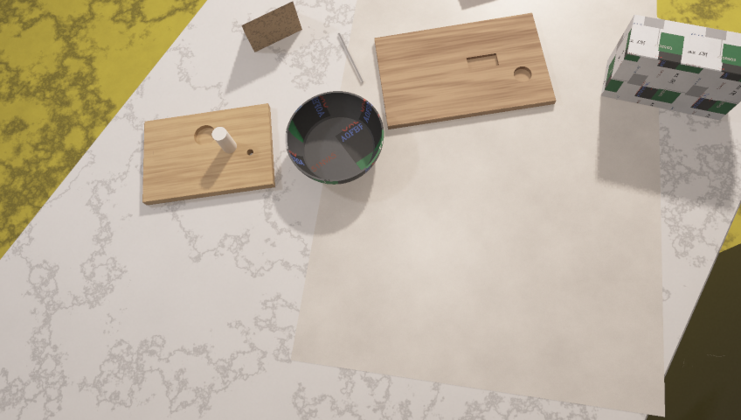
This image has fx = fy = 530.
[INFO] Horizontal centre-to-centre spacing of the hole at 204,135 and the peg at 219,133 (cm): 3.5 cm
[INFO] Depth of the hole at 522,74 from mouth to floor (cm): 0.6 cm
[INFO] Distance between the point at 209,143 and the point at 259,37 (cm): 14.3 cm
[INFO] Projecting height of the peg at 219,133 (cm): 3.4 cm
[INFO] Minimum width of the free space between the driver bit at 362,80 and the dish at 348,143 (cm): 4.2 cm
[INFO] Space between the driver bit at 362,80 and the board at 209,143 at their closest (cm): 11.1 cm
